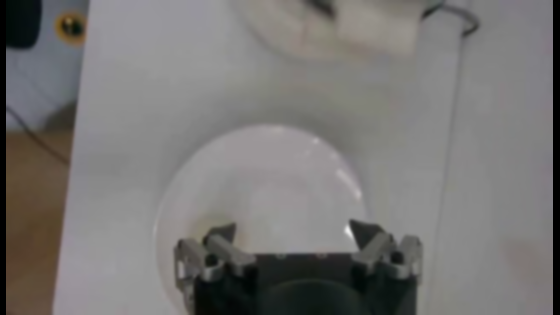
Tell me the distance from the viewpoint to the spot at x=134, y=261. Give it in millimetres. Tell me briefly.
Roughly 370 mm from the viewpoint.
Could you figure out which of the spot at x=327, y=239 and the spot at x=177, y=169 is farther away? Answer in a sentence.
I think the spot at x=327, y=239.
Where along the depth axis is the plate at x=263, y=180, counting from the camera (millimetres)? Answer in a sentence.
I'd estimate 412 mm.
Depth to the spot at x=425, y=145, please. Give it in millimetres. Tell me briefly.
500 mm.
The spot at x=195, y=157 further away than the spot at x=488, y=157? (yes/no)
no
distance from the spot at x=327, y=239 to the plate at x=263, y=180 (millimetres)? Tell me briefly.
approx 142 mm
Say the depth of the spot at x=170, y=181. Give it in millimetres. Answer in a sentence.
I'd say 379 mm.
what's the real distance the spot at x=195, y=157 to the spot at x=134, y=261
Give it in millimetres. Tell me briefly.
Close to 161 mm.
